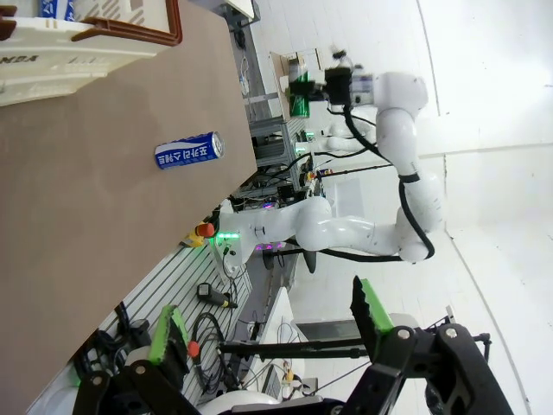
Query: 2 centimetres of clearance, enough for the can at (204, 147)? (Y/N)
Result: N.
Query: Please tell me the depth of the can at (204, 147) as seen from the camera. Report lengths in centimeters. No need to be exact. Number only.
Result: 56
